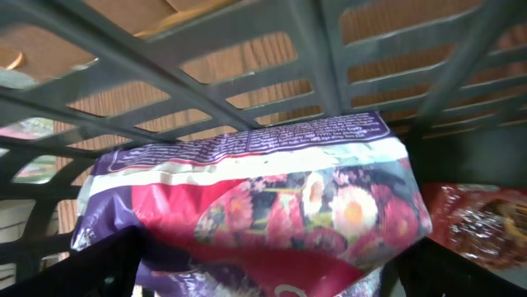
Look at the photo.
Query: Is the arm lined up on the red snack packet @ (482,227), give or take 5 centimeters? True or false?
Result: False.
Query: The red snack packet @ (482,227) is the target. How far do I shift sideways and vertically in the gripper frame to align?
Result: 11.3 centimeters to the right / 2.4 centimeters down.
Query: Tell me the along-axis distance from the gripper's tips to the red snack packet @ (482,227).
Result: Approx. 3.5 centimeters.
